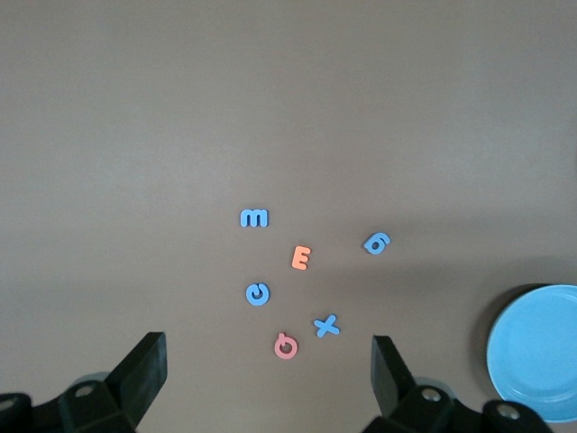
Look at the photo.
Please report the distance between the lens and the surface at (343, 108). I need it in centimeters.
48.5 centimeters
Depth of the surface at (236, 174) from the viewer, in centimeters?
49.3 centimeters
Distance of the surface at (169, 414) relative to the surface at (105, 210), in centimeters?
31.7 centimeters
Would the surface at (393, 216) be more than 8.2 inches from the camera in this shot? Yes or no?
Yes
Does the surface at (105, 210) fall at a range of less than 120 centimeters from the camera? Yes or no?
Yes
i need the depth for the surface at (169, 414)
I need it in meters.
0.521 meters
